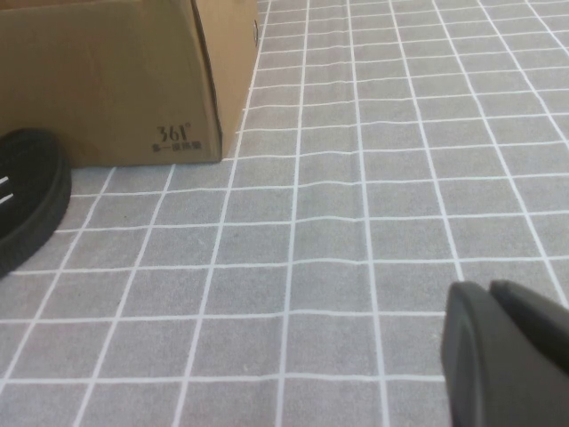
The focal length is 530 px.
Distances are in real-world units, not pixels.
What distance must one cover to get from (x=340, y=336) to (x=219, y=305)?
71 millimetres

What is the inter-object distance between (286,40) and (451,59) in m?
0.172

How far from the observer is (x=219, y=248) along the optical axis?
13.34 inches

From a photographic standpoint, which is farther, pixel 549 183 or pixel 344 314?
pixel 549 183

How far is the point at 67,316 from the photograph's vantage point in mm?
308

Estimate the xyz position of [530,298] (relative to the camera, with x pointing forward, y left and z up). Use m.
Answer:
(0.105, -0.049, -0.015)

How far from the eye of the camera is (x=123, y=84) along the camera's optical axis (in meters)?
0.368

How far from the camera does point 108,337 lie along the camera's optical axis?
294 millimetres

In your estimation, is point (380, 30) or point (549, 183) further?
point (380, 30)

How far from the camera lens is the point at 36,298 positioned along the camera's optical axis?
0.321 m

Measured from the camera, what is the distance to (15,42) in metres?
0.352

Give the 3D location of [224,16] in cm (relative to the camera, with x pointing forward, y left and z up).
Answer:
(39.8, 3.9, 15.0)

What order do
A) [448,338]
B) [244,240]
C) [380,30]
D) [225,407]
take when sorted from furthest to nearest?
1. [380,30]
2. [244,240]
3. [225,407]
4. [448,338]

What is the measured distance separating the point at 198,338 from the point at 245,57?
0.935 feet

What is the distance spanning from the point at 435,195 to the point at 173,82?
0.192 m

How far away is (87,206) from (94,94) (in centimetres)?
7.9

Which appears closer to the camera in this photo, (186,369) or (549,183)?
(186,369)

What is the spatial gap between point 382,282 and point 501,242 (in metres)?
0.079

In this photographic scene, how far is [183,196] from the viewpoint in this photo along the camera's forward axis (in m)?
0.384

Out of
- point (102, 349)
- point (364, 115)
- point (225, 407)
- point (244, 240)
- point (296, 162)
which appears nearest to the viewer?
point (225, 407)

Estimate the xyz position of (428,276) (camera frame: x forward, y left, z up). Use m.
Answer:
(0.307, -0.086, -0.032)

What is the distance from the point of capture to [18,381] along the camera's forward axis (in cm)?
27.8

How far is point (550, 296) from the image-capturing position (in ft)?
0.951
